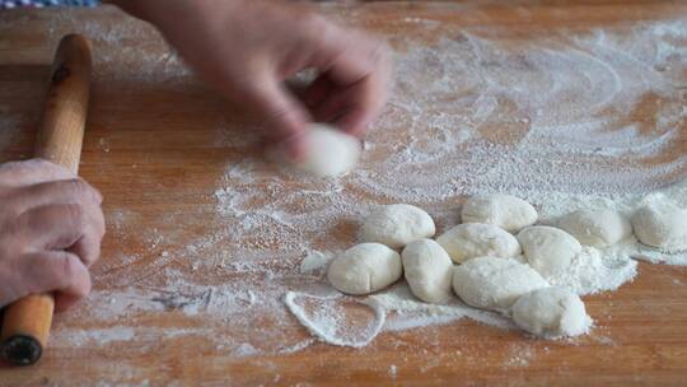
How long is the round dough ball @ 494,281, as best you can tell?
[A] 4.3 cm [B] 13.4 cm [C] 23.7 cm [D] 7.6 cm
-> [A] 4.3 cm
